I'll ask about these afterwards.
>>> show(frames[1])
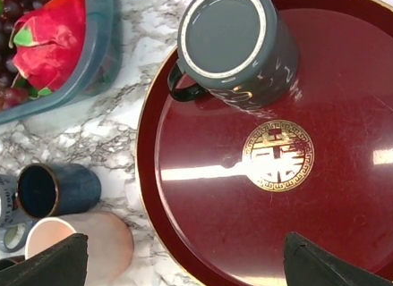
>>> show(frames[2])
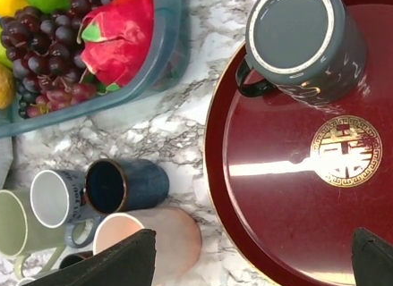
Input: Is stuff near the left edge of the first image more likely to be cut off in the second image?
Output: No.
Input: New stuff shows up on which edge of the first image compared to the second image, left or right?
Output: Right.
